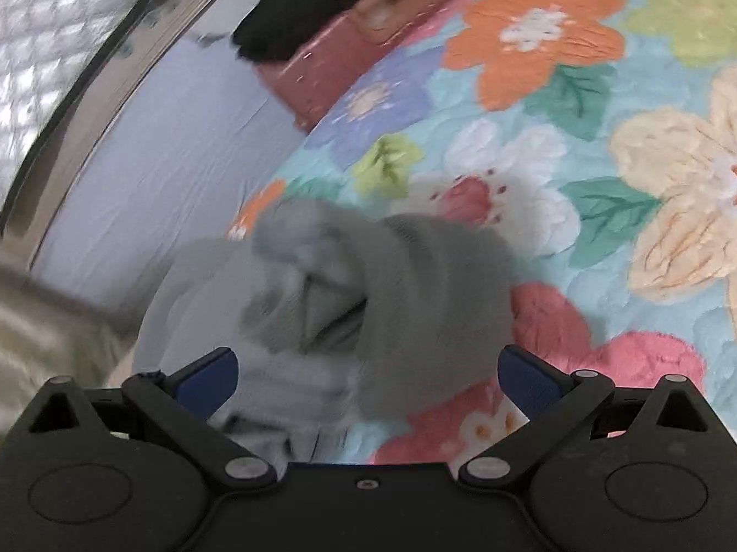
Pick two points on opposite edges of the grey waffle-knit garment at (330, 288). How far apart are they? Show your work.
Real size ~ 12.2 cm
Endpoints: (310, 432), (342, 208)
Size in pixels = sqrt((342 - 310)**2 + (432 - 208)**2) = 226 px
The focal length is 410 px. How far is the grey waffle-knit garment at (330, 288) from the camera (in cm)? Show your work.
Depth = focal length * real size / size in pixels = 410 * 12.2 / 226 = 22.1 cm
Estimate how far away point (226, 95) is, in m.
0.670
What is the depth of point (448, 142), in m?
0.283
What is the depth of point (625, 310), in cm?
15.8
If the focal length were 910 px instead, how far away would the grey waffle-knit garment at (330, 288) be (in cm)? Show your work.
Depth = focal length * real size / size in pixels = 910 * 12.2 / 226 = 49.1 cm
